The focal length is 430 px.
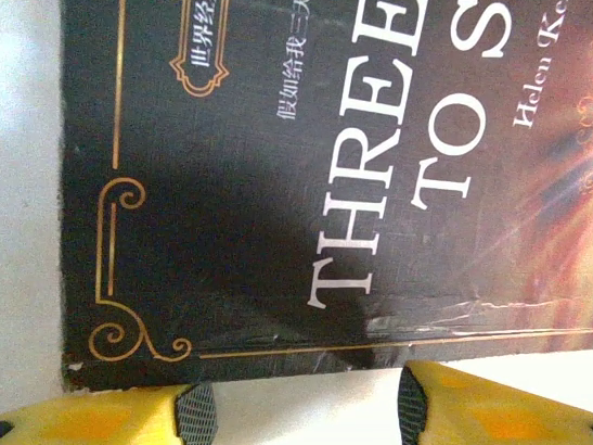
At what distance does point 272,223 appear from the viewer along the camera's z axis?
0.247 feet

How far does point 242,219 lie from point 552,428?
0.058 metres

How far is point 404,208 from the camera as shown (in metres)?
0.084

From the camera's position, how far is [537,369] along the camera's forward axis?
0.118 meters

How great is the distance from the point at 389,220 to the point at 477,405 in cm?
3.6

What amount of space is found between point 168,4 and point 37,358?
0.063m

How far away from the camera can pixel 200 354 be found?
8.0 centimetres

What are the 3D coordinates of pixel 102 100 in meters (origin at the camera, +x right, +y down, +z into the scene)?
(-0.029, -0.018, 0.062)

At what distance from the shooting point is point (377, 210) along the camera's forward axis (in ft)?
0.270

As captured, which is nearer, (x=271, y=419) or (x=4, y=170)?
(x=4, y=170)

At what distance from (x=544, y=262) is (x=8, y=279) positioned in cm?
11.5

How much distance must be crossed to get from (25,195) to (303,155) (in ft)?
0.149

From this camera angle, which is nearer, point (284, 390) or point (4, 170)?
point (4, 170)

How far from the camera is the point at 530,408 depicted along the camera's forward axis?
0.070 meters

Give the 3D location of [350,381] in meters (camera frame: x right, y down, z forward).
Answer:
(0.013, 0.037, 0.098)

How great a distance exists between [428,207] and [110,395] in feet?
0.226

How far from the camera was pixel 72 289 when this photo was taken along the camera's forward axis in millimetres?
70

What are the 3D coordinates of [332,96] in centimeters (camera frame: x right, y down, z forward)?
(0.6, -2.1, 7.3)

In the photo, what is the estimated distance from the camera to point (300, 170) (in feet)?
0.244

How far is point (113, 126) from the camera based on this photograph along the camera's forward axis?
0.063 metres
